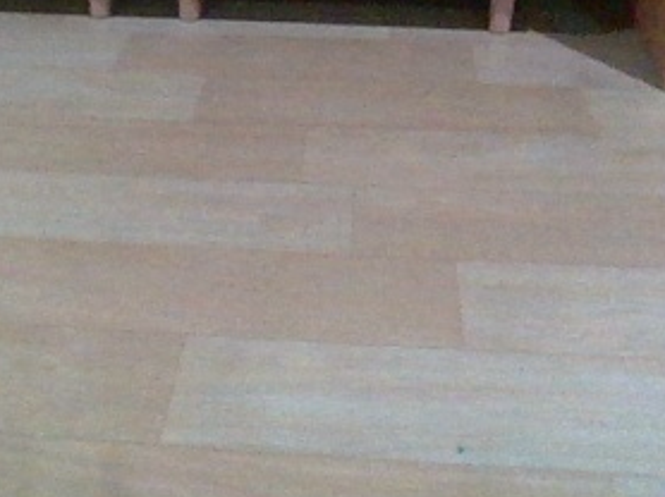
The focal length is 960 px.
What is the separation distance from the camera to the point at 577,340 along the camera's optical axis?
0.863 metres

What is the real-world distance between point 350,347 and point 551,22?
27.99 inches

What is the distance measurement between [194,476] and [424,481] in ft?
0.561

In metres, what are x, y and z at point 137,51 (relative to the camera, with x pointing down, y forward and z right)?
(-0.268, 1.263, -0.265)

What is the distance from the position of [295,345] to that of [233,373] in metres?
0.062

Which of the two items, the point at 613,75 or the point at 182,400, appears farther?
the point at 613,75

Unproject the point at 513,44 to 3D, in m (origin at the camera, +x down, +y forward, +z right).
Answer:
(-0.282, 1.303, 0.248)

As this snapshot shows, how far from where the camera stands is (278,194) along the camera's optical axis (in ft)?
3.341

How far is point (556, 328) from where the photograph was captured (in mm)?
873

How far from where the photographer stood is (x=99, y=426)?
2.514 feet

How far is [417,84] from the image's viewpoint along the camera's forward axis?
3.974 ft

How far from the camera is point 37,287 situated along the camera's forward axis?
0.890m

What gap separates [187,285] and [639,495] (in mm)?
425

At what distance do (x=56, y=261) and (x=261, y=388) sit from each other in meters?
0.260

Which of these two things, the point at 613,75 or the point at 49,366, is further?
the point at 613,75

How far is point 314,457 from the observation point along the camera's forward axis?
749 mm

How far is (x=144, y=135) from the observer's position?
1104 millimetres

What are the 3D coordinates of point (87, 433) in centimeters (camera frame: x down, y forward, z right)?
(14.4, 75.8, -19.3)

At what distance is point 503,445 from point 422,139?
0.443 meters

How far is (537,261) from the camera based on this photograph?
0.946 m
